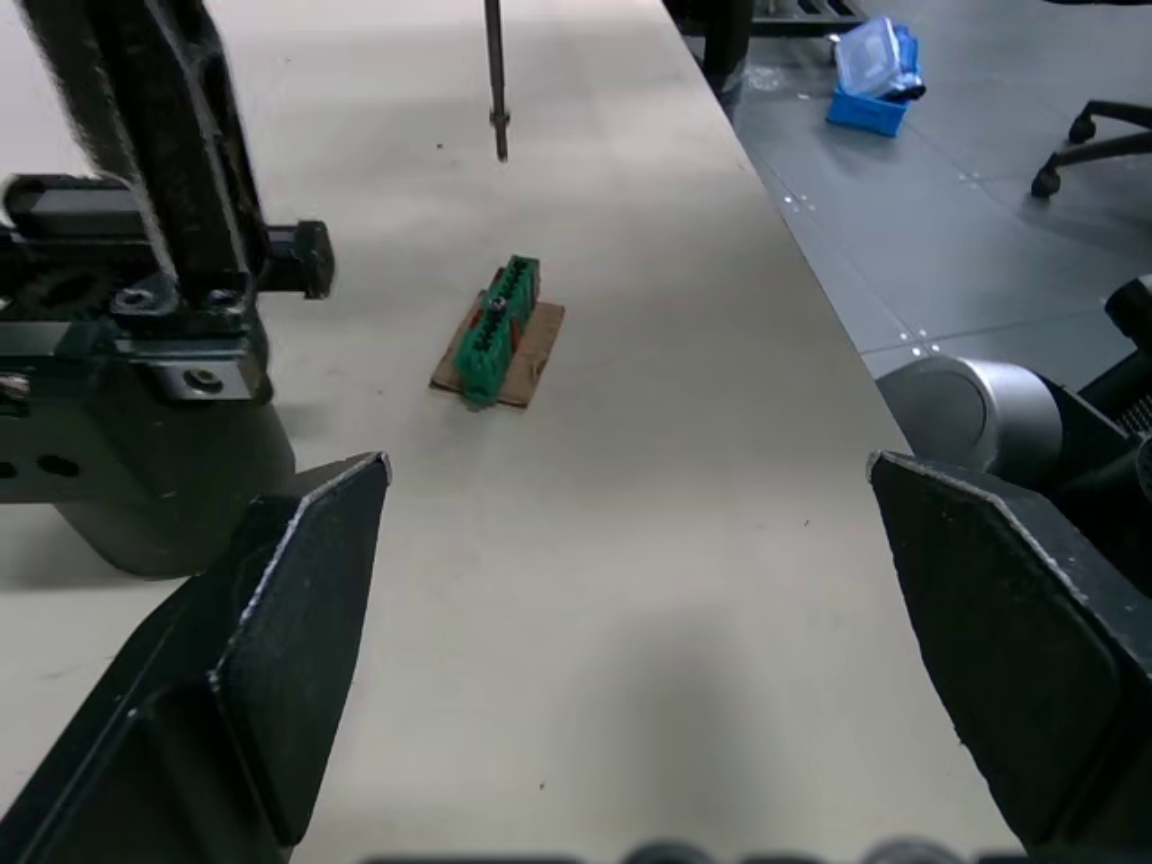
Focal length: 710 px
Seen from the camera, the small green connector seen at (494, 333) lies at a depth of 18.3 cm.
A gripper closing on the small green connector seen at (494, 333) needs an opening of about 1.3 cm.
